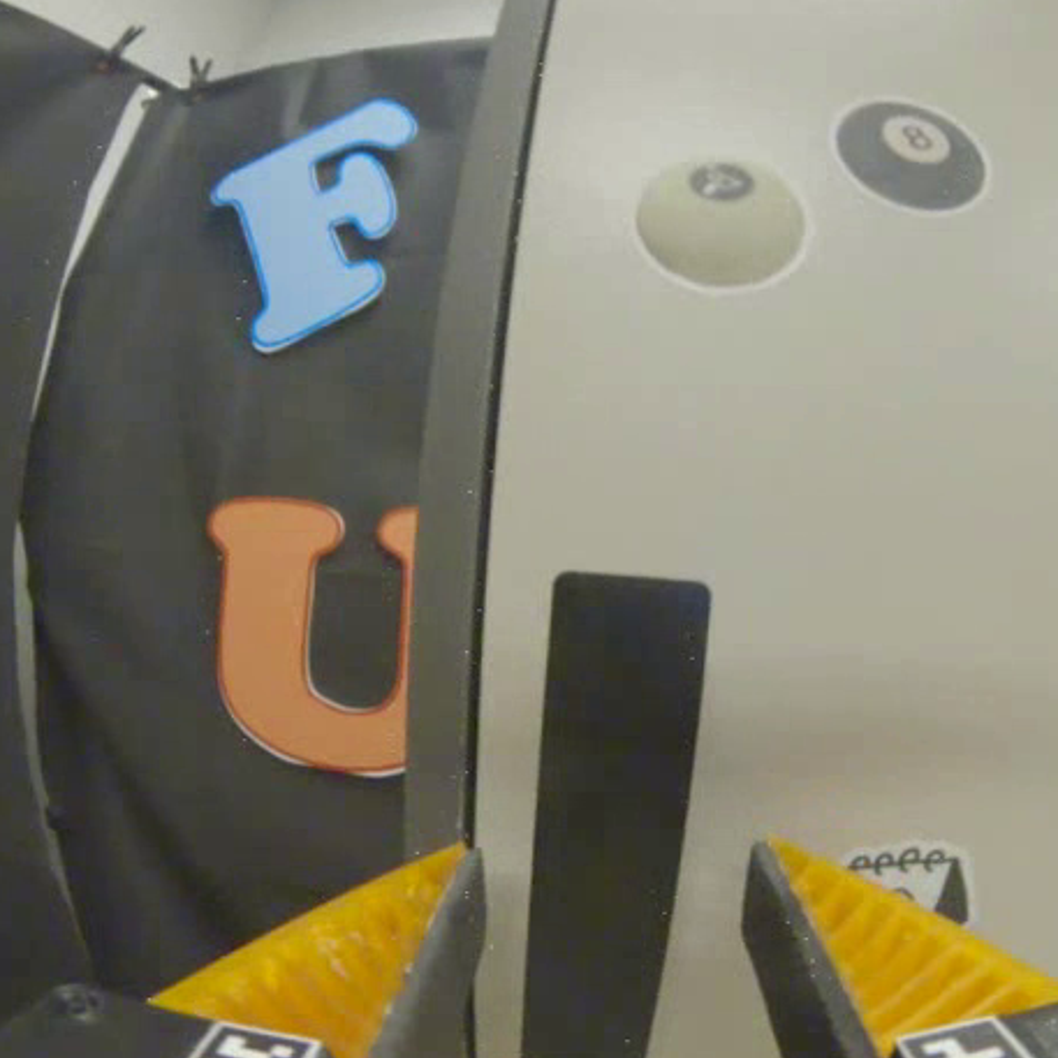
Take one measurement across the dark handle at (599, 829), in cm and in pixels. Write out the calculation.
Real span: about 3.3 cm
Edge pixels: (536, 824), (684, 837)
Apparent span = sqrt((684 - 536)^2 + (837 - 824)^2) = 149 px
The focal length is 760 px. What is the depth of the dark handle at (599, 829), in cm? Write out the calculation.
Depth = focal length * real span / apparent span = 760 * 3.3 / 149 = 16.8 cm
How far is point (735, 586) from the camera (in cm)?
15.8
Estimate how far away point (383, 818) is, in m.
0.675
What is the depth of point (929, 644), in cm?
15.7
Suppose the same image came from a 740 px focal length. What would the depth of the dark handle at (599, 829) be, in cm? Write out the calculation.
Depth = focal length * real span / apparent span = 740 * 3.3 / 149 = 16.4 cm
